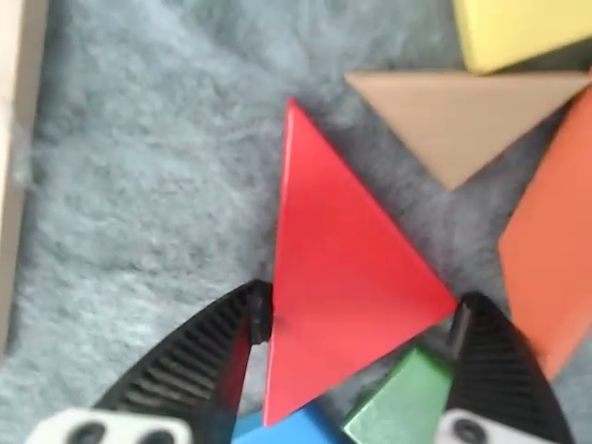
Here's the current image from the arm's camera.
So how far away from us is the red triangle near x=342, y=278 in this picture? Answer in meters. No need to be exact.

0.11 m.

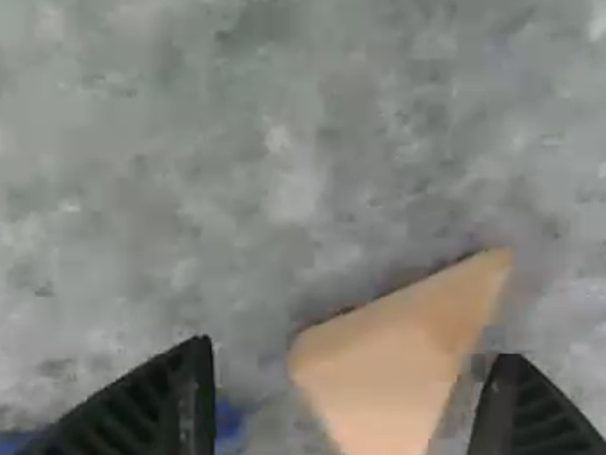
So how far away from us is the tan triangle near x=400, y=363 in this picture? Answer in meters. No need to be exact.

0.12 m.

